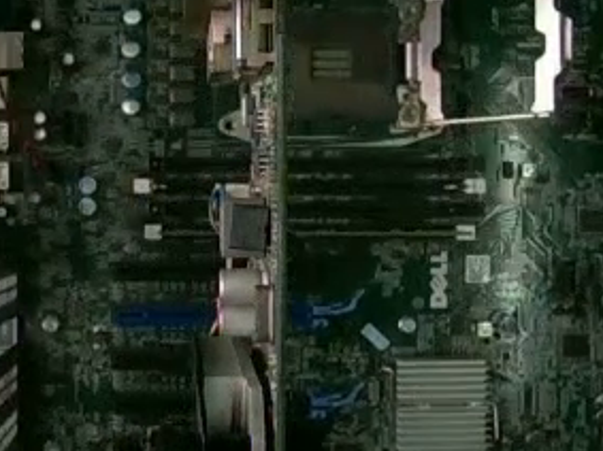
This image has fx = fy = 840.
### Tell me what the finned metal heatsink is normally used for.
Cooling a chip

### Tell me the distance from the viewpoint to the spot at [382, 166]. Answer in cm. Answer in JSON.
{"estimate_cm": 39.3}

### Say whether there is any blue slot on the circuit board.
Yes, there is.

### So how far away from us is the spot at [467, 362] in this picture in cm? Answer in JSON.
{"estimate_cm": 39.5}

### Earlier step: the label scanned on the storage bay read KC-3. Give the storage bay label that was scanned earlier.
KC-3

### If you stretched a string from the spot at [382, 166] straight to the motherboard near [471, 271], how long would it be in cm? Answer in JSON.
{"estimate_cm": 6.3}

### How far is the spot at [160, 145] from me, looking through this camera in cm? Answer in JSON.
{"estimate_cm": 38.2}

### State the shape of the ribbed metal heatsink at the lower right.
Rectangular

